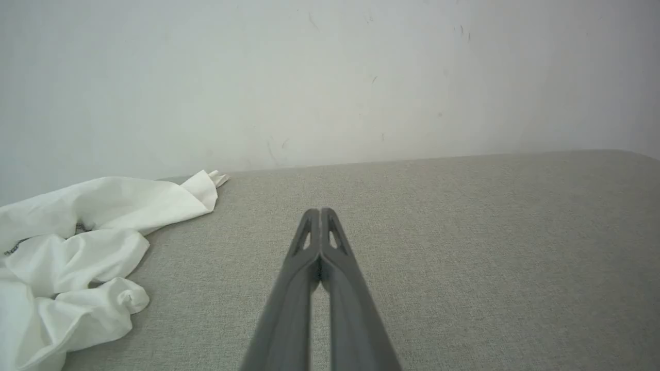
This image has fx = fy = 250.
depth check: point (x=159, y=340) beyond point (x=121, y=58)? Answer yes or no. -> No.
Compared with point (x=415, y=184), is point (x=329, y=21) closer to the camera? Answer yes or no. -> No.
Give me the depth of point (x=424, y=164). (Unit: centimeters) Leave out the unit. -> 45.0
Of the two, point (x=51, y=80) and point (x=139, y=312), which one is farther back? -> point (x=51, y=80)
